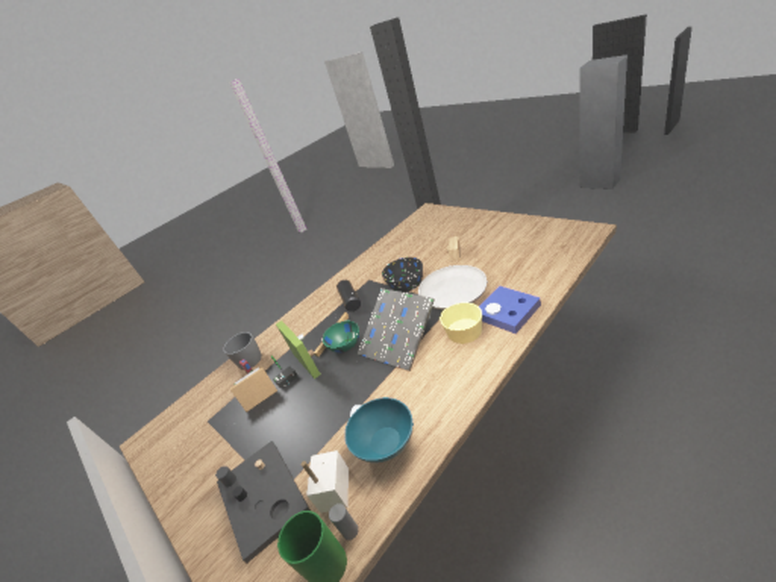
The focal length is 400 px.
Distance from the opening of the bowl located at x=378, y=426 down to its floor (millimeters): 52
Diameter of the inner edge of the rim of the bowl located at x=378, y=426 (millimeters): 146
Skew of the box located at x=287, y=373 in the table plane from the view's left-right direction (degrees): 44
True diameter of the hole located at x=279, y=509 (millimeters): 41
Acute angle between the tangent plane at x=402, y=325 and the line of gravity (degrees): 61
